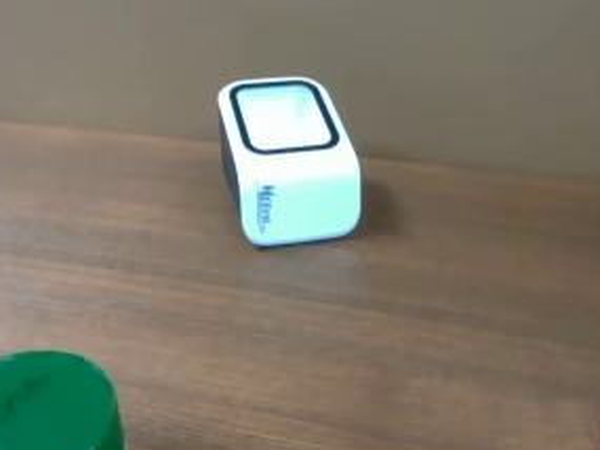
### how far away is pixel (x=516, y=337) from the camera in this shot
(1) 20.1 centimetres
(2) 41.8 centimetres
(2)

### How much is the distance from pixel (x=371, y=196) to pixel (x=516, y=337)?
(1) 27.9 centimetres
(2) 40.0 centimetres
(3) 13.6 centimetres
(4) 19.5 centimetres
(4)

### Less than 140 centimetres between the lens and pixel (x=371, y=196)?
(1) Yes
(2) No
(1)

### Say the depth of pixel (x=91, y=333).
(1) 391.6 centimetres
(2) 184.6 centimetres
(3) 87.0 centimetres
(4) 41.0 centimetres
(4)

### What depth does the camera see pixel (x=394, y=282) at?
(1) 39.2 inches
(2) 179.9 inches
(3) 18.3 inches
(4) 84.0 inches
(3)

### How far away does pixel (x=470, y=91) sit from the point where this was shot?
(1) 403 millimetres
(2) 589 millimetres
(2)

